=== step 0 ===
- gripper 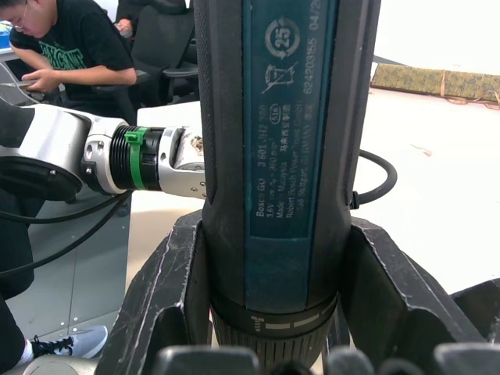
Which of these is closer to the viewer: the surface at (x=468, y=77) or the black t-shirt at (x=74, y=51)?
surface at (x=468, y=77)
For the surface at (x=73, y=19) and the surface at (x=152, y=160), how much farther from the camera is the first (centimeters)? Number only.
89.8
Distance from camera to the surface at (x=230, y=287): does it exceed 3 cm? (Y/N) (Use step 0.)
Y
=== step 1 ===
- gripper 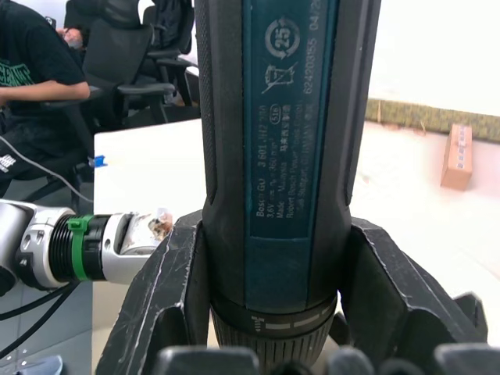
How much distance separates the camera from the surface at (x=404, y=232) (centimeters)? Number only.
37.1
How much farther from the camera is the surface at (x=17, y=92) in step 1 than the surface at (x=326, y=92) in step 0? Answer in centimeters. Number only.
105.8
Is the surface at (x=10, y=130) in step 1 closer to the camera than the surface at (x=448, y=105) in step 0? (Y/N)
N
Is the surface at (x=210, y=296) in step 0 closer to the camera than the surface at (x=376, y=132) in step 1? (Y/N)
Y
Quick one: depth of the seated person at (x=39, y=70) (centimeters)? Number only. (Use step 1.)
116.4
